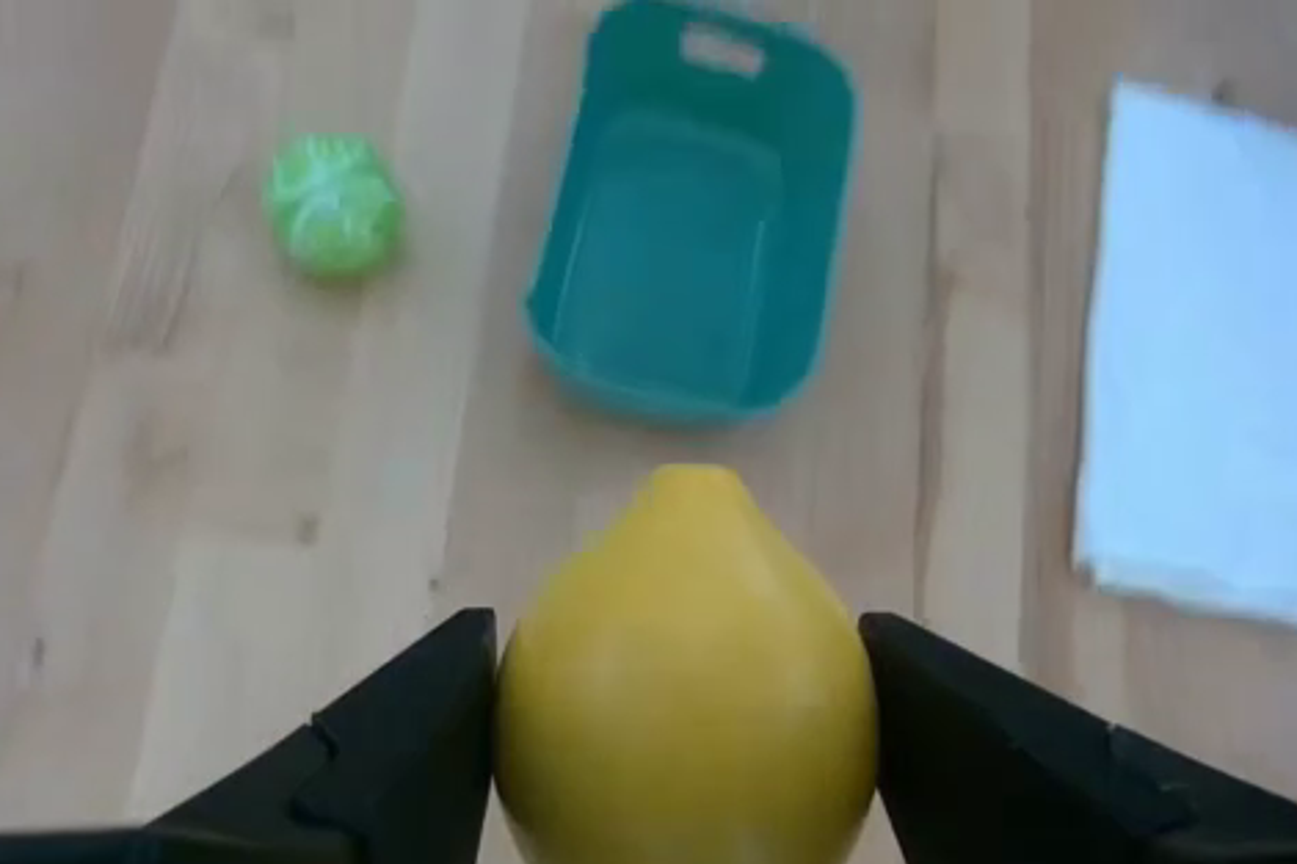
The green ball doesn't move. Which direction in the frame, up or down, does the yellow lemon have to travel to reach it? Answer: up
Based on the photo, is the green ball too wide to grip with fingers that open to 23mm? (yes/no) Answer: Yes.
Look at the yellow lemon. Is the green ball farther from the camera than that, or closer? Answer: farther
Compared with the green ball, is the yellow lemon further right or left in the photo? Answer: right
